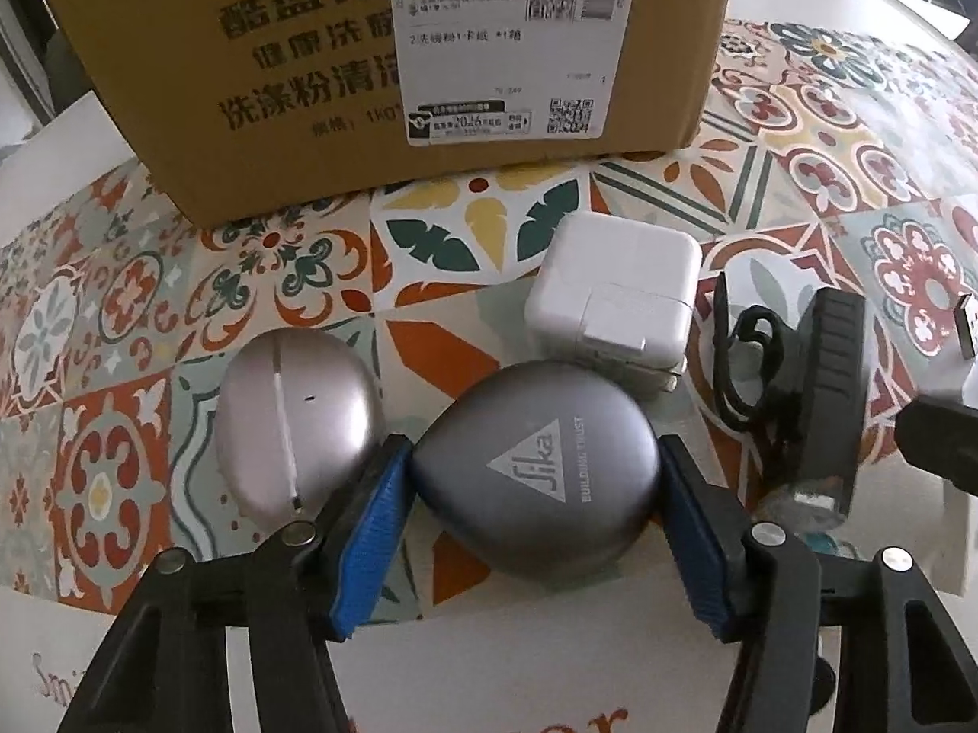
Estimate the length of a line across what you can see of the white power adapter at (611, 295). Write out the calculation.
Physical size ~ 4.4 cm
Edges: (538, 274), (691, 319)
Apparent size = sqrt((691 - 538)**2 + (319 - 274)**2) = 159 px
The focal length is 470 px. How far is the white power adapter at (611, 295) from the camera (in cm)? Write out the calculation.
Distance = focal length * physical size / apparent size = 470 * 4.4 / 159 = 13.0 cm
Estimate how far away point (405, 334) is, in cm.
15.4
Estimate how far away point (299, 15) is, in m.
0.11
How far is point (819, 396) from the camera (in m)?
0.11
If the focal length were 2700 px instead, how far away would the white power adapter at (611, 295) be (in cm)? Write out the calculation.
Distance = focal length * physical size / apparent size = 2700 * 4.4 / 159 = 74.7 cm
